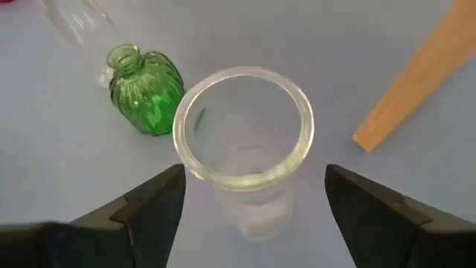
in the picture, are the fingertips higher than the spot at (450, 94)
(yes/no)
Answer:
No.
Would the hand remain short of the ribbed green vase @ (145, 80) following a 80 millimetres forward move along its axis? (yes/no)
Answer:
Yes.
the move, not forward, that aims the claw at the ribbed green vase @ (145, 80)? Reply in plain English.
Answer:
Jog 88 millimetres to the left and 25 millimetres up.
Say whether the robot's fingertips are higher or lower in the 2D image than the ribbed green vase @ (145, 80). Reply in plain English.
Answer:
In the 2D image, the robot's fingertips appear lower than the ribbed green vase @ (145, 80).
